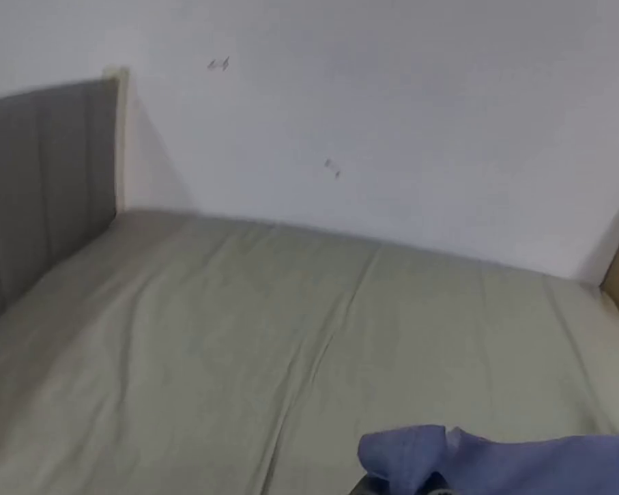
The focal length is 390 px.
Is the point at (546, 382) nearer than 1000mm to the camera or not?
yes
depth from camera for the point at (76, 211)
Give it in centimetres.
About 82.3cm from the camera.
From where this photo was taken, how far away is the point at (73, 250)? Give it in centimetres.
82.0cm, roughly.
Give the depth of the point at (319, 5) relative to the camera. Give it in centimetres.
Roughly 84.8cm.
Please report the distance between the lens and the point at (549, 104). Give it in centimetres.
Depth: 85.5cm.
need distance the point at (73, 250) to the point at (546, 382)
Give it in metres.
It's about 1.022m.
